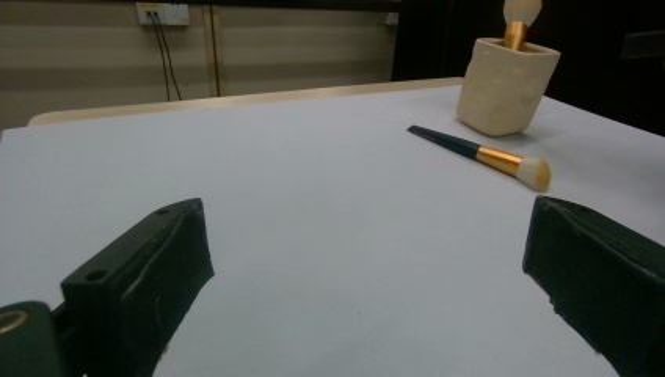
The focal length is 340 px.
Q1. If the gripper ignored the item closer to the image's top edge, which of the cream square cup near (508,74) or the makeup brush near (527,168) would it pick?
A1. the makeup brush

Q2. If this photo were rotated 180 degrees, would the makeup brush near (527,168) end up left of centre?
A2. yes

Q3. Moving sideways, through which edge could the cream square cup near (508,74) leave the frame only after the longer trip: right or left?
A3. left

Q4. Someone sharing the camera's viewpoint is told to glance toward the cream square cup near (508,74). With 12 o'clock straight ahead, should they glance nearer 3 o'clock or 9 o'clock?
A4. 3 o'clock

